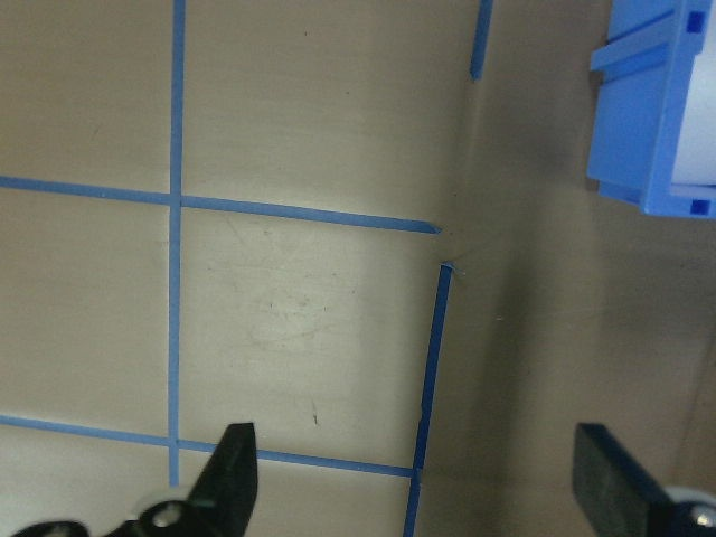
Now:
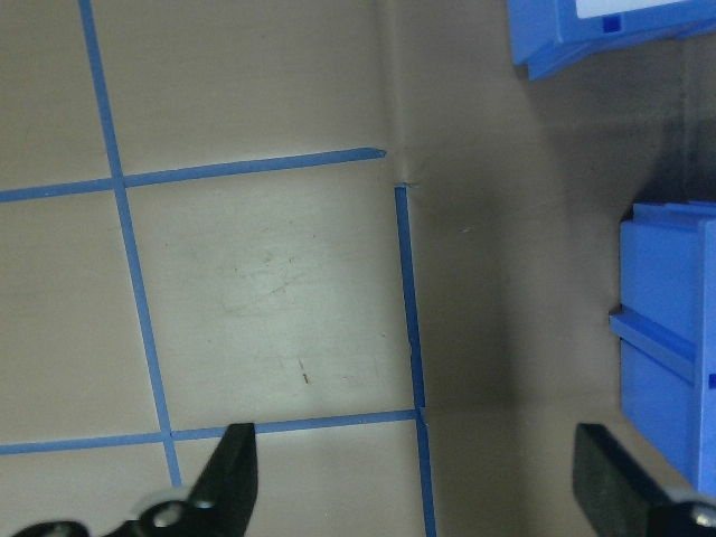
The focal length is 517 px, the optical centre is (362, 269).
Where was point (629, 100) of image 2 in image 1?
[688, 233]
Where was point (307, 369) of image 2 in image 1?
[318, 411]
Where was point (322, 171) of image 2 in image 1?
[375, 234]
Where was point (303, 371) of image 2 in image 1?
[314, 413]
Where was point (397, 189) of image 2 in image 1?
[444, 267]
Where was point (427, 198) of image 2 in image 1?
[471, 281]
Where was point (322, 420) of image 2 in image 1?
[322, 459]
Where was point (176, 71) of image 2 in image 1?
[254, 107]
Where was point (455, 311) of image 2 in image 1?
[472, 390]
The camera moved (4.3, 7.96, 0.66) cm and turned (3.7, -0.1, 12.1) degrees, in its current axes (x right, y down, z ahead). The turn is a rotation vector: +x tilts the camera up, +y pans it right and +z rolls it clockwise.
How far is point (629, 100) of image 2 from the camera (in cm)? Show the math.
Match in image 1: (688, 233)
Lens distortion: small
Without the rotation = (688, 233) rotated by (-3.7, 0.1, -12.1) degrees = (676, 199)
Parallax in y = 199 - 100 = 99 px
Pixels from centre = 199 - 269 = -70 px
Depth = (focal length × move down - pixels from centre × move ahead) / parallax = (517 × 7.96 - (-70) × 0.66) / 99 = (4115.32 - (-46.2)) / 99 = 4161.52 / 99 = 42.0 cm
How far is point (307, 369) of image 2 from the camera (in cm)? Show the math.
Match in image 1: (318, 411)
Lens distortion: small
Without the rotation = (318, 411) rotated by (-3.7, 0.1, -12.1) degrees = (353, 454)
Parallax in y = 454 - 369 = 85 px
Pixels from centre = 454 - 269 = 185 px
Depth = (focal length × move down - pixels from centre × move ahead) / parallax = (517 × 7.96 - 185 × 0.66) / 85 = (4115.32 - 122.1) / 85 = 3993.22 / 85 = 47.0 cm
